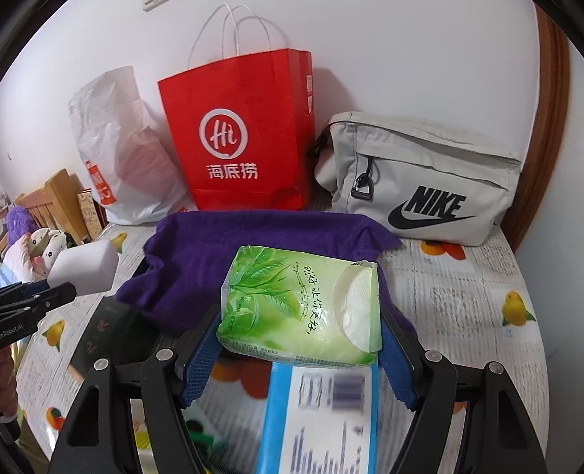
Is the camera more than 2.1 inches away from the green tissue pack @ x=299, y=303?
Yes.

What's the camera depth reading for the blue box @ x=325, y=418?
5.3 inches.

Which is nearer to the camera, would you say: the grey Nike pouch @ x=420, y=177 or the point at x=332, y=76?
The grey Nike pouch @ x=420, y=177.

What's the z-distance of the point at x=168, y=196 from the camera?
16.5 inches.

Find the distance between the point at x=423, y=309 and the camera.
10.0 inches.

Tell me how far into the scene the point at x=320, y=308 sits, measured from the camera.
4.0 inches.

